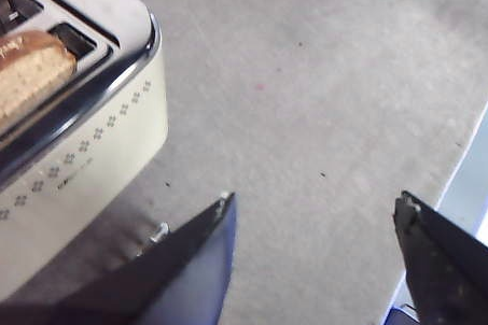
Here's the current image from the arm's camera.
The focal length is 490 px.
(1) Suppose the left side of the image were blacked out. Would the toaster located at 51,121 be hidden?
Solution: Yes.
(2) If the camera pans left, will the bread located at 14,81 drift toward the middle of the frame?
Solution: Yes.
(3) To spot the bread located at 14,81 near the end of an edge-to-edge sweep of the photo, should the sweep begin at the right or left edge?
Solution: Right.
